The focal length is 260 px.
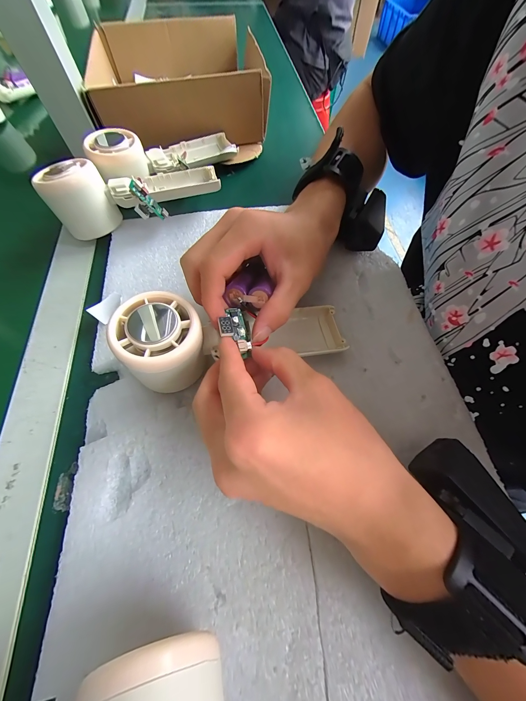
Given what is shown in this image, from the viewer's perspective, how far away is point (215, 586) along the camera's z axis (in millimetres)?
148

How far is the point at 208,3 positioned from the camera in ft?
2.154

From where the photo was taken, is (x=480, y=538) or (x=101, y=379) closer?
(x=480, y=538)

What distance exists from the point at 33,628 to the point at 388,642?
19.0 cm

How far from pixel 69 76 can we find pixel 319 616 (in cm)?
50.2

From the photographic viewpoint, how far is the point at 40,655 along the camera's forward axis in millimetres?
132

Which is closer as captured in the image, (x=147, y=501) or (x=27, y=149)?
(x=147, y=501)

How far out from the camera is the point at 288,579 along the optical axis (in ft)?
0.486

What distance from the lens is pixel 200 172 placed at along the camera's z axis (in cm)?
28.4

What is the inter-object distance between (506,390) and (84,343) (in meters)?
0.346

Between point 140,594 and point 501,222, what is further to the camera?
point 501,222

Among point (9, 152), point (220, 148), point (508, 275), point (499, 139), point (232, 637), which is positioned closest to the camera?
point (232, 637)

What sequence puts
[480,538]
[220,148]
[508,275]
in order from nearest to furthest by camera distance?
[480,538]
[508,275]
[220,148]

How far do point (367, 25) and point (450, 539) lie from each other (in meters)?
1.960

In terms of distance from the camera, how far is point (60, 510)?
0.564 feet

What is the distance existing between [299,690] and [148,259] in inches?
12.47

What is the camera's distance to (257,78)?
30.0cm

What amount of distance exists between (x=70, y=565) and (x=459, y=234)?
0.336 meters

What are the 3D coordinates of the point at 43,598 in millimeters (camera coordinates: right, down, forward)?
(-124, 140, 146)

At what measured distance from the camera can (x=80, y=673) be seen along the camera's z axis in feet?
0.420

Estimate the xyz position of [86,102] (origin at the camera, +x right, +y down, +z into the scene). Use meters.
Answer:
(-0.198, -0.278, 0.291)

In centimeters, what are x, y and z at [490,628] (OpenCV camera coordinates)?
(8.5, 10.4, 9.8)

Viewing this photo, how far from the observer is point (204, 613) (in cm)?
14.2
